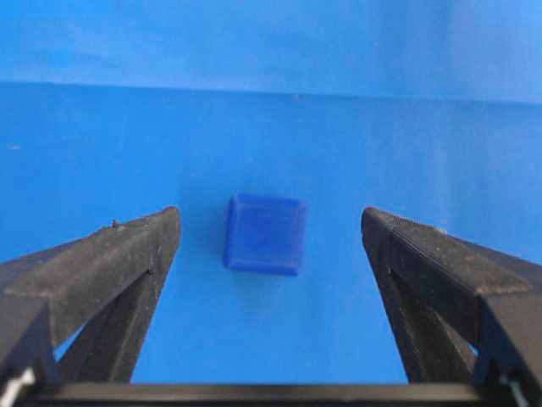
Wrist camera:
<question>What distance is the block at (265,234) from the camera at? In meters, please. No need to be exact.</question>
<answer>Roughly 0.26 m from the viewpoint.</answer>
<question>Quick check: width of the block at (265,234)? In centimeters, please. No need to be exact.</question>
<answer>I'd estimate 4 cm.</answer>
